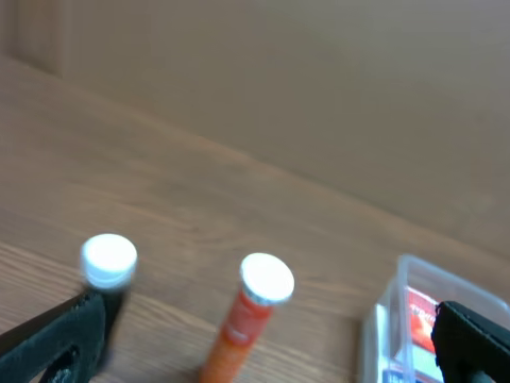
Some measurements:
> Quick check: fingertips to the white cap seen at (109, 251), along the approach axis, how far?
About 10.8 centimeters.
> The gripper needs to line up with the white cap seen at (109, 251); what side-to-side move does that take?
Around 9.9 centimeters left.
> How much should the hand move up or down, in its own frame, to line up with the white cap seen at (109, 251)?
It's 5.7 centimeters down.
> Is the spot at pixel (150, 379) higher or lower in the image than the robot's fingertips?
The spot at pixel (150, 379) is lower in the image.
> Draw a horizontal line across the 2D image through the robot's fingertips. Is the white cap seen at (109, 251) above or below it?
The white cap seen at (109, 251) appears above the robot's fingertips in the 2D image.
